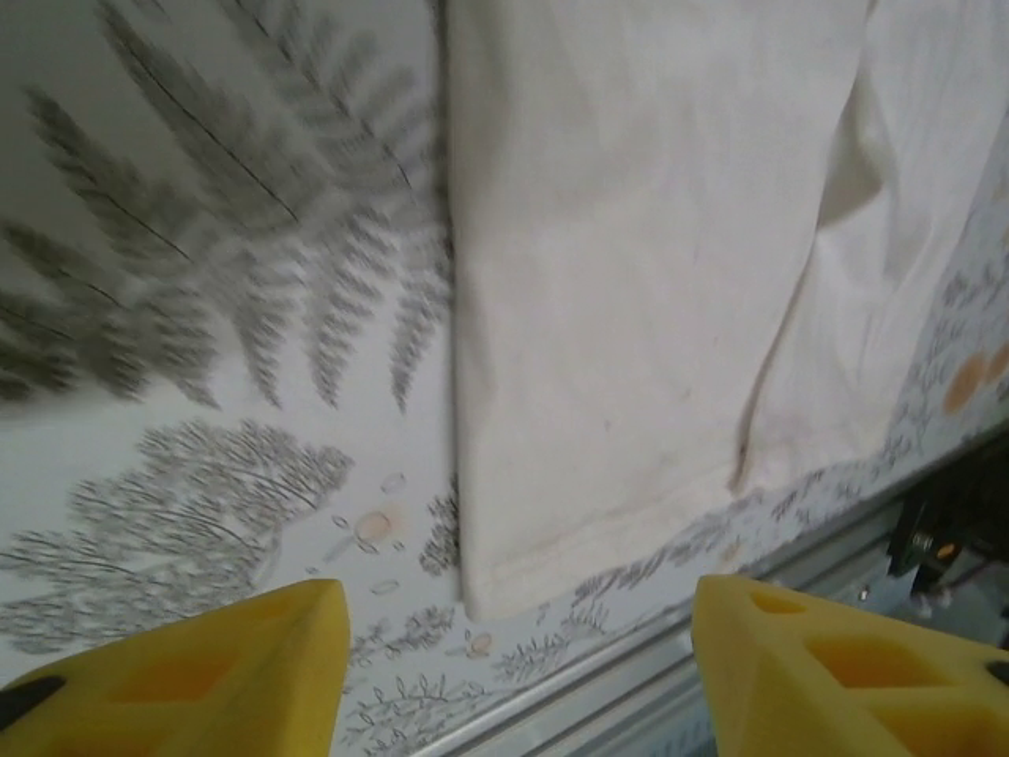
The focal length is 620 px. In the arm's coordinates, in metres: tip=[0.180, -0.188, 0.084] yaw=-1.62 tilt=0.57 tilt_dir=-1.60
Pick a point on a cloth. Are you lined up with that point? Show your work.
Cloth: pixel (647, 149)
Going straight down, the gripper lands at: (359, 419)
Error right in the image ≈ 0.084 m
Error up in the image ≈ 0.057 m
Image right, in the arm's axes = (cos(yaw), sin(yaw)) = (cos(-1.62), sin(-1.62)) = (-0.049, -0.999)
Image up, in the arm's axes = (-sin(yaw), cos(yaw)) = (0.999, -0.049)
Move = error right × image right + error up × image up = 0.084 × (-0.049, -0.999) + 0.057 × (0.999, -0.049) = (0.053, -0.087) m
Target = tip + move = (0.180, -0.188) + (0.053, -0.087) = (0.233, -0.275) m
Length of the move = √(0.053² + (-0.087)²) = 0.102 m
Lined up (within 0.02 m)? 0.102 ≥ 0.02, so no
